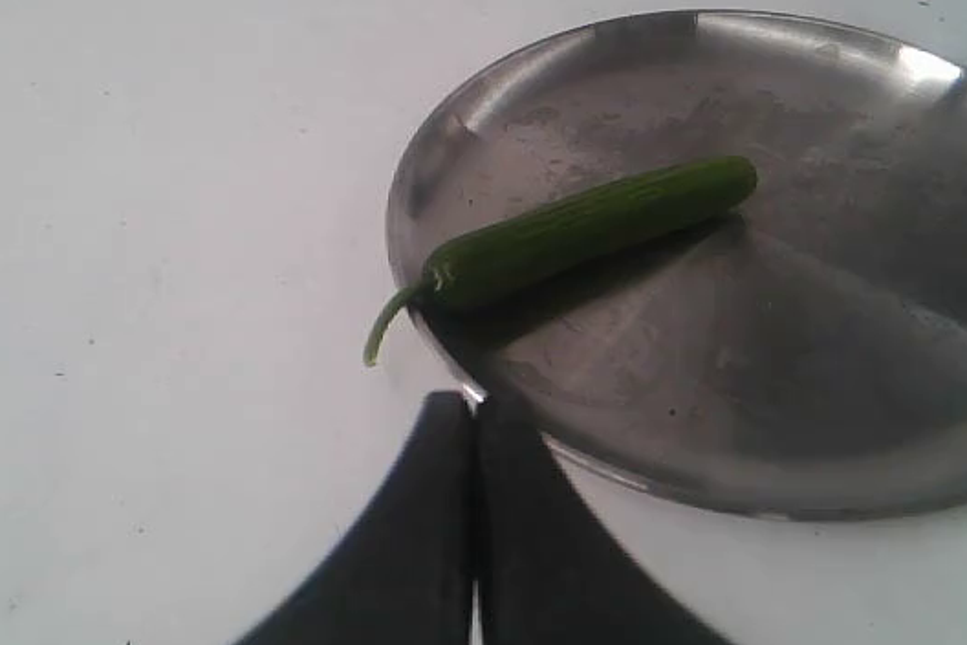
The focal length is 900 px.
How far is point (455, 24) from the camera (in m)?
0.472
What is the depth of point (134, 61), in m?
0.465
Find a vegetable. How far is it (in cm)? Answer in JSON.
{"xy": [585, 233], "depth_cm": 30.8}
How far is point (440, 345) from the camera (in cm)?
28.9
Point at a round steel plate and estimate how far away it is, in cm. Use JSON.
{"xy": [847, 369], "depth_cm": 27.5}
